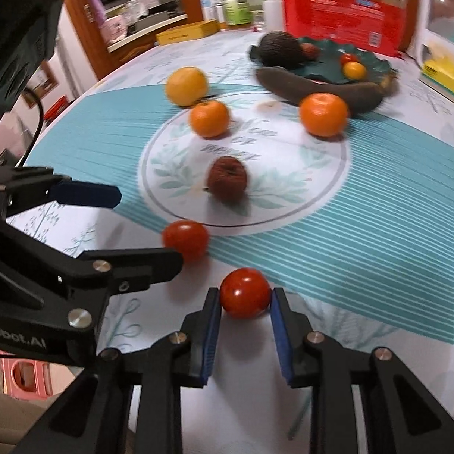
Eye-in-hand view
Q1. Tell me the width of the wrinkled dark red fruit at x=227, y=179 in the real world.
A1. 2.8 cm

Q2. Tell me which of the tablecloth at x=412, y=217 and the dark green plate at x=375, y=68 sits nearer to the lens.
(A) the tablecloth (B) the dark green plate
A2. A

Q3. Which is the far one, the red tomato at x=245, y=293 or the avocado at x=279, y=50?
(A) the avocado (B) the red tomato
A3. A

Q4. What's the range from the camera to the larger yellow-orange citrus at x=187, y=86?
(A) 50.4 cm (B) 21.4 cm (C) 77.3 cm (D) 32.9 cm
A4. B

